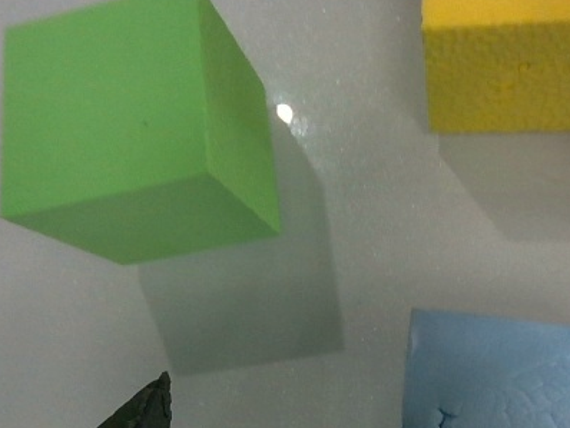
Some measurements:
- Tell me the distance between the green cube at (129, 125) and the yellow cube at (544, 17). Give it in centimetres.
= 11.1
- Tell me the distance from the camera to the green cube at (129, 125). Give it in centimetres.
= 16.1
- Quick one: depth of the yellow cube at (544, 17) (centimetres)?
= 13.9
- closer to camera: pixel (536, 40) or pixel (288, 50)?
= pixel (536, 40)
